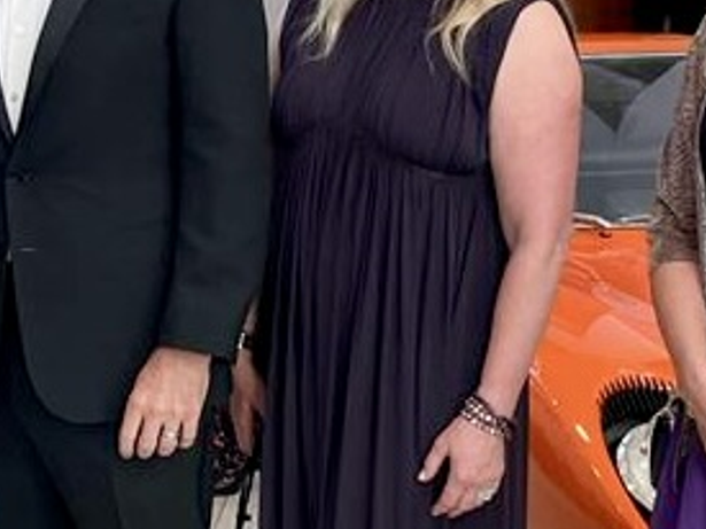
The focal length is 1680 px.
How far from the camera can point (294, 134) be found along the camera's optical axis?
6.76 feet

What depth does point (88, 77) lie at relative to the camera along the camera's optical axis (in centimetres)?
197

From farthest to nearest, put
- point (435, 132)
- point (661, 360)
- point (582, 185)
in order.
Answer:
1. point (582, 185)
2. point (661, 360)
3. point (435, 132)

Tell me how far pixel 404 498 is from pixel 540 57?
1.80 feet

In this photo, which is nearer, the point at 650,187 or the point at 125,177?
the point at 125,177

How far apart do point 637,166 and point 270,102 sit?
1565 millimetres

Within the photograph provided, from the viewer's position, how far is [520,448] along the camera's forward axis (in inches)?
81.7

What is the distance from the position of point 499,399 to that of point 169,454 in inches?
16.9

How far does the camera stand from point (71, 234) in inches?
79.3

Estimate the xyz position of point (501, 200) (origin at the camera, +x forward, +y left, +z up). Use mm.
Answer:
(1967, -172, 75)

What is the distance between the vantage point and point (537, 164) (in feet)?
6.34

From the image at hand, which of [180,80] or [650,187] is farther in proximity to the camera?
[650,187]

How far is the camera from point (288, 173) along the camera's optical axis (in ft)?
6.80

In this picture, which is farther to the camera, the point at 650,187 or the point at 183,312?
the point at 650,187

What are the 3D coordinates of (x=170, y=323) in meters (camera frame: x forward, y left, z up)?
(2.01, 0.22, -0.07)

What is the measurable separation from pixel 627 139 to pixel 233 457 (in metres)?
1.04

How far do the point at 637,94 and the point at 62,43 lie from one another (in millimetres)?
1844

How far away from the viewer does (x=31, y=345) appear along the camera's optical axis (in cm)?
204

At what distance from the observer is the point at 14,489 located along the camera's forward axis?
2188 mm

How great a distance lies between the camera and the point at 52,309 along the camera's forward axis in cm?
204

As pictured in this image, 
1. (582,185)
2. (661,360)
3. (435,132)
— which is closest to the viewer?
(435,132)

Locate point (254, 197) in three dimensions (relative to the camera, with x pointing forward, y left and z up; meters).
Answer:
(2.01, 0.12, 0.08)

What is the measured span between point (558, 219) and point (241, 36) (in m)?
0.43
